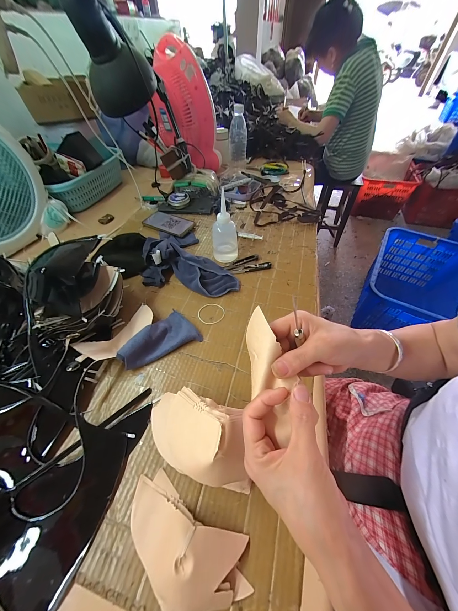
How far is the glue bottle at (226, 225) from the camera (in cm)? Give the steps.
Edges: (222, 186), (226, 264)
Actual size across the view ≈ 18.7 cm
Apparent size = √((226 − 222)² + (264 − 186)²) = 78 px
Focal length ≈ 220 px
Depth = focal length × actual size / apparent size = 220 × 18.7 / 78 = 52.7 cm
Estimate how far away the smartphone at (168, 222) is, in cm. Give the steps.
Edges: (147, 217), (192, 230)
Actual size across the view ≈ 14.4 cm
Apparent size = √((192 − 147)² + (230 − 217)²) = 47 px
Depth = focal length × actual size / apparent size = 220 × 14.4 / 47 = 67.4 cm
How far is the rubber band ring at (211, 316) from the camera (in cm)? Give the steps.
Edges: (197, 314), (225, 314)
Actual size across the view ≈ 6.1 cm
Apparent size = 225 − 197 = 28 px
Depth = focal length × actual size / apparent size = 220 × 6.1 / 28 = 47.9 cm
